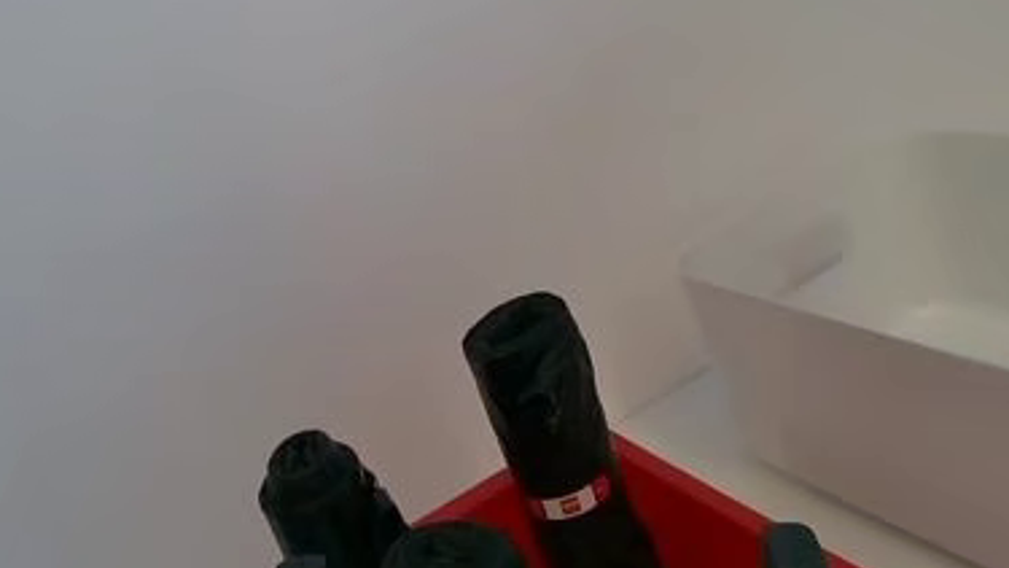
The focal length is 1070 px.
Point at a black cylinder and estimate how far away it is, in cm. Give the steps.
Location: (531, 362)
Opposite edges: (526, 494), (614, 460)
Size in the image = √((614 − 526)² + (494 − 460)²) = 94 px
Actual size ≈ 3.8 cm
Depth = focal length × actual size / size in the image = 1070 × 3.8 / 94 = 43.3 cm
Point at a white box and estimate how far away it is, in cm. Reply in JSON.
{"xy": [948, 378], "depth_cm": 39.9}
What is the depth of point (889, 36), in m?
0.69
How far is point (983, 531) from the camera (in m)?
0.43
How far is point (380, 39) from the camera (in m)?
0.52
